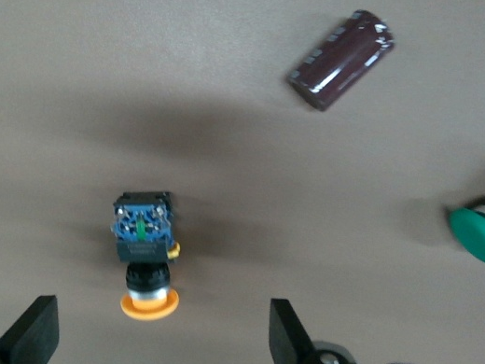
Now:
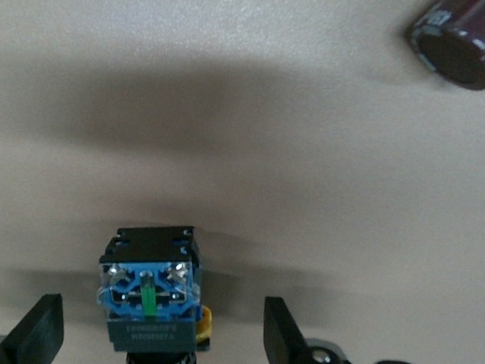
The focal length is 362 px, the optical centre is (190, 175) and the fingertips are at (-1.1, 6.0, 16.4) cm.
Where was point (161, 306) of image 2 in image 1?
[148, 233]
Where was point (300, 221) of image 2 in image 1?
[236, 190]
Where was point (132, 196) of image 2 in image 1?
[132, 172]
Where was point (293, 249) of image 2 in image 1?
[233, 207]
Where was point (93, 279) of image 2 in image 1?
[107, 225]
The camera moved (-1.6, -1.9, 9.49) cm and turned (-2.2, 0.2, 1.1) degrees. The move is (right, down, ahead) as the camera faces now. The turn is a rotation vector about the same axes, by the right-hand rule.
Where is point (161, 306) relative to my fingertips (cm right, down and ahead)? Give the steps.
Match in image 1: (148, 233)
Lens distortion: small
Without the rotation = (148, 233) rotated by (2.2, -0.2, -1.1) degrees = (148, 220)
Parallax in y = 220 - 306 = -86 px
Pixels from centre = 220 - 175 = 45 px
Depth = (focal length * move down - pixels from centre * move ahead) / parallax = (362 * (-1.9) - 45 * 9.49) / (-86) = (-687.8 - 427.05) / (-86) = -1114.85 / (-86) = 13.0 cm
Right of the camera = (x - centre x) * depth / focal length = (161 - 190) * 13.0 / 362 = -1.0 cm
Down from the camera = (y - centre y) * depth / focal length = (306 - 175) * 13.0 / 362 = 4.7 cm
From the fingertips = (right, down, depth) - fingertips = (-1.0, 4.7, 13.0) - (-1.1, 6.0, 16.4) = (0.1, -1.3, -3.4) cm
If I closed now, would that point be between the fingertips? maybe
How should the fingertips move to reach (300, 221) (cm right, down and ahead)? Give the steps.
Match in image 1: (236, 190)
Lens distortion: small
Without the rotation = (236, 190) rotated by (2.2, -0.2, -1.1) degrees = (235, 175)
Parallax in x = 235 - 300 = -65 px
Pixels from centre = 235 - 190 = 45 px
Depth = (focal length * move right - pixels from centre * move ahead) / parallax = (362 * (-1.6) - 45 * 9.49) / (-65) = (-579.2 - 427.05) / (-65) = -1006.25 / (-65) = 15.5 cm
Right of the camera = (x - centre x) * depth / focal length = (300 - 190) * 15.5 / 362 = 4.7 cm
Down from the camera = (y - centre y) * depth / focal length = (221 - 175) * 15.5 / 362 = 2.0 cm
From the fingertips = (right, down, depth) - fingertips = (4.7, 2.0, 15.5) - (-1.1, 6.0, 16.4) = (5.8, -4.0, -0.9) cm
If I closed now, would that point be between the fingertips? no
